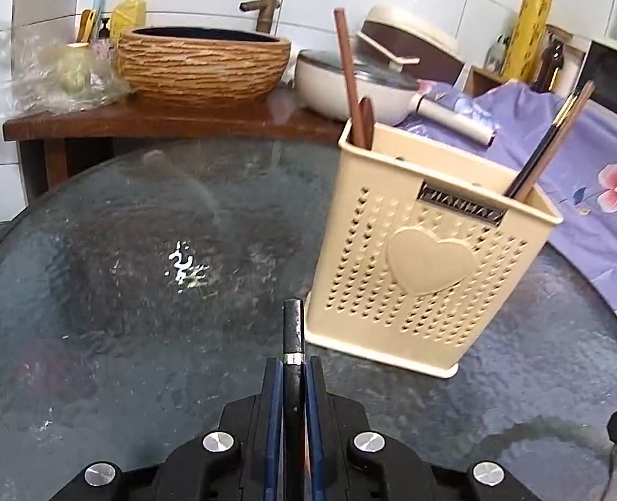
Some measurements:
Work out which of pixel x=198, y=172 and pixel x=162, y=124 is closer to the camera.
pixel x=198, y=172
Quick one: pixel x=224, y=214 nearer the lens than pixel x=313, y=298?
no
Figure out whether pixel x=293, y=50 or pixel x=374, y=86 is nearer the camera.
pixel x=374, y=86
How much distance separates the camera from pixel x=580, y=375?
320 mm
